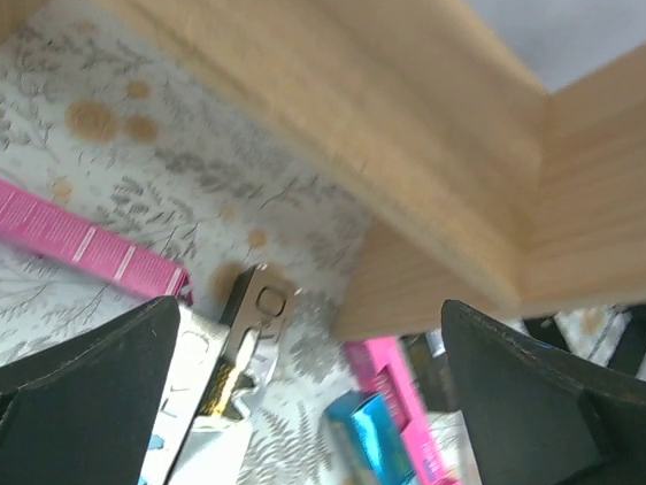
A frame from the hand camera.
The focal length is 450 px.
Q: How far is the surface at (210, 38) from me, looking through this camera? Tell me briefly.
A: Looks like 8 in.
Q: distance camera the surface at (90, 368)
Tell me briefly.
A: About 4 in.
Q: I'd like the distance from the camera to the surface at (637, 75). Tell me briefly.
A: 12 in, roughly.
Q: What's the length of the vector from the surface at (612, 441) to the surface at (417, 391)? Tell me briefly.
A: Just about 18 in.
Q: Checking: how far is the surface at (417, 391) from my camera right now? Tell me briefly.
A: Somewhere near 19 in.
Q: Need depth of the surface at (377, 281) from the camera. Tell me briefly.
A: Roughly 17 in.
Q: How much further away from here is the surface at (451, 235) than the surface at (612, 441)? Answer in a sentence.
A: The surface at (451, 235) is farther by 8 in.
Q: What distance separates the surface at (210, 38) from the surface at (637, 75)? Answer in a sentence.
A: That's roughly 11 in.
